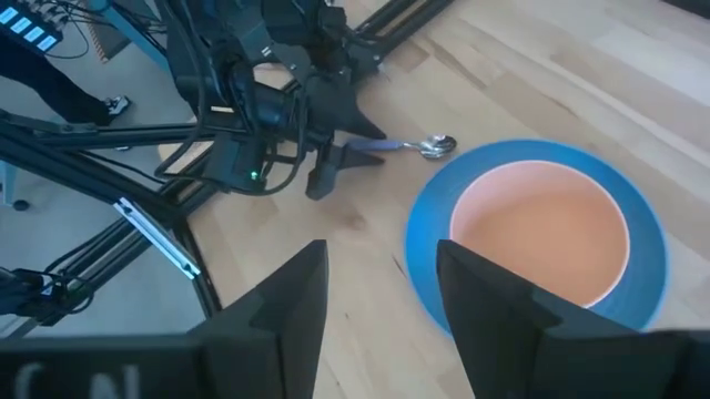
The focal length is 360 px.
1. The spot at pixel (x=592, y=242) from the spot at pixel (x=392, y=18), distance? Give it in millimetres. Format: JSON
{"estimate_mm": 461}
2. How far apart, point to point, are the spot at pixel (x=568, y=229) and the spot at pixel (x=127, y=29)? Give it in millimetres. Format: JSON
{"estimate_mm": 1772}
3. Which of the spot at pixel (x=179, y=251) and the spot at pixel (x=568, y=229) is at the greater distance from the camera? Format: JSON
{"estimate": "spot at pixel (x=179, y=251)"}
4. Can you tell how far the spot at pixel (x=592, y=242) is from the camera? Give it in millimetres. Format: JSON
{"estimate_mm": 343}
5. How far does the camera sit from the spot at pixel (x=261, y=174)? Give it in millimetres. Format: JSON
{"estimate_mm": 411}
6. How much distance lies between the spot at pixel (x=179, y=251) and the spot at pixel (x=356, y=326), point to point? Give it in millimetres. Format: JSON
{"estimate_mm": 292}
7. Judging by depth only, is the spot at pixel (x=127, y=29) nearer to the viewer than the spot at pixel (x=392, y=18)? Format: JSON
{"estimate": false}
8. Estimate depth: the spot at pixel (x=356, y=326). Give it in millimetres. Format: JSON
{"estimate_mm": 434}
